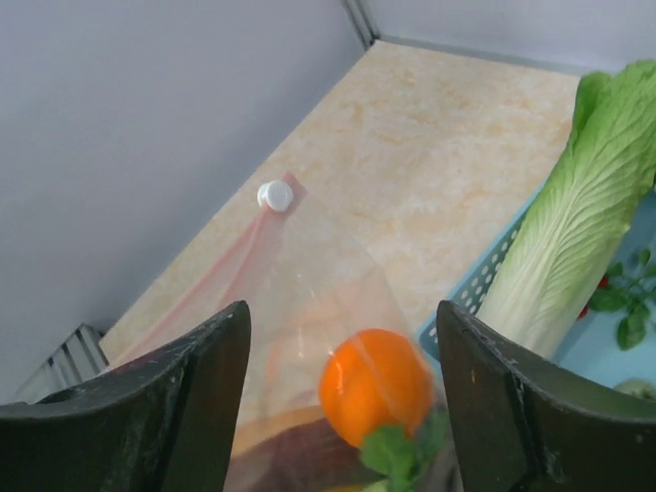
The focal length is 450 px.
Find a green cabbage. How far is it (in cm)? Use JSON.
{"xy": [634, 110], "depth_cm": 34.7}
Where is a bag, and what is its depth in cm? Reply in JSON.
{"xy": [341, 414], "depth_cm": 26.5}
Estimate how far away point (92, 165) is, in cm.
63.9
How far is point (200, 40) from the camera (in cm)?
66.5
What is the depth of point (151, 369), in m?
0.087
